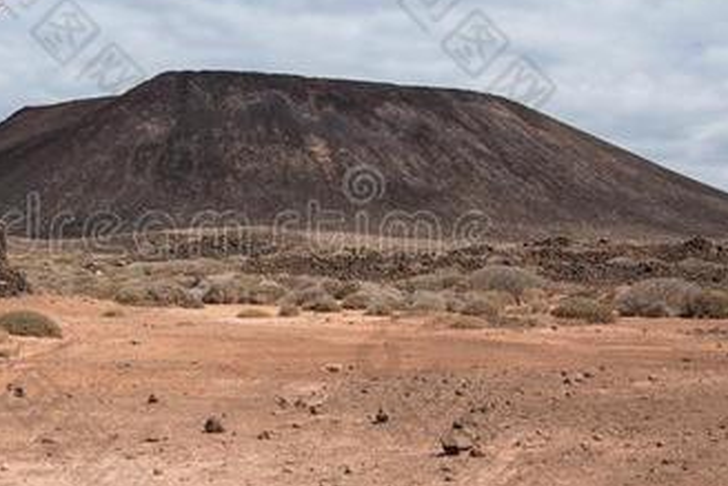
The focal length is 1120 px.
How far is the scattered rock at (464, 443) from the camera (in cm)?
971.1
